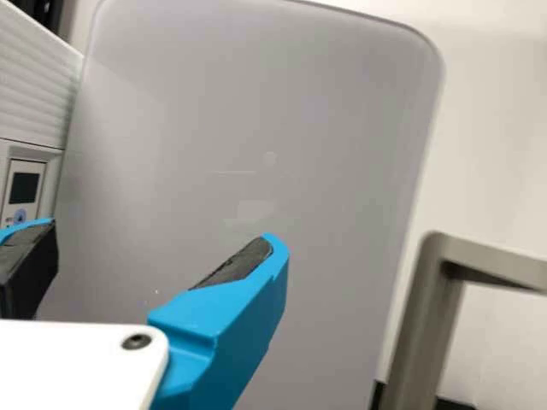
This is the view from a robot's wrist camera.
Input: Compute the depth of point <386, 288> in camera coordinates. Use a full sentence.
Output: The camera is separated from point <386, 288> by 285mm.
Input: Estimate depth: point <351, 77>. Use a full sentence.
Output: Judging by eye, point <351, 77> is 280mm from the camera.
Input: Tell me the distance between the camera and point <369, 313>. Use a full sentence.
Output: The image puts point <369, 313> at a depth of 288mm.
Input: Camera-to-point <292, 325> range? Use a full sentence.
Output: From the lens, point <292, 325> is about 295mm away.
